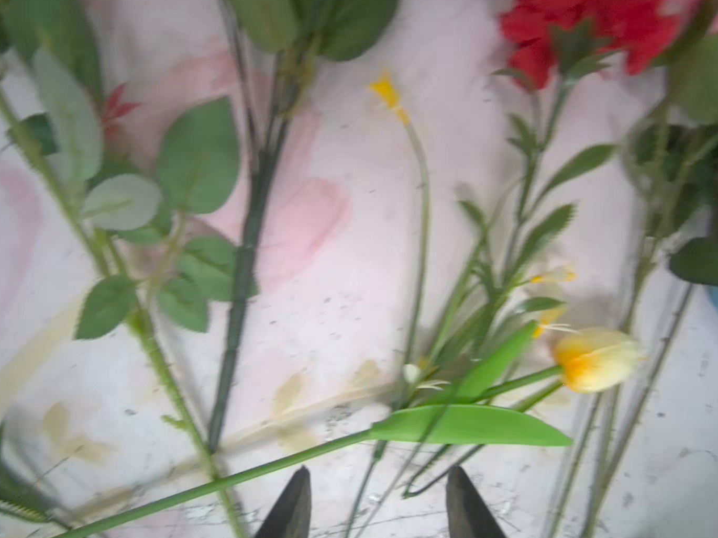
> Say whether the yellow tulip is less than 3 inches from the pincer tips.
No
